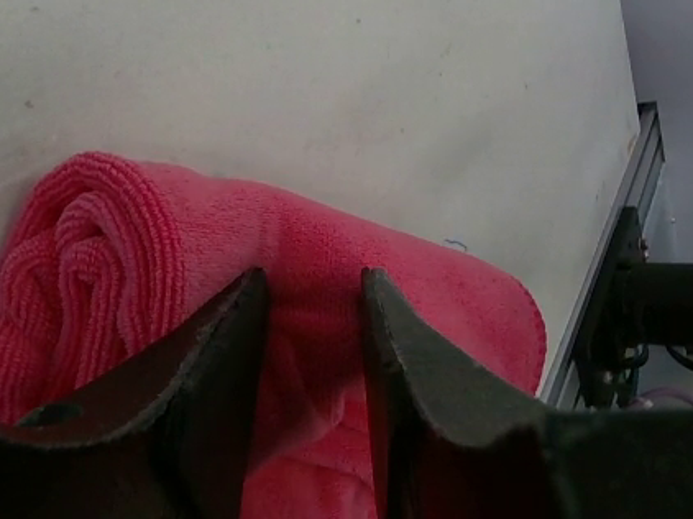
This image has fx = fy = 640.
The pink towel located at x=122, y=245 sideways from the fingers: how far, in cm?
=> 3 to the left
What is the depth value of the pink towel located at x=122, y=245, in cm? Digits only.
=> 12
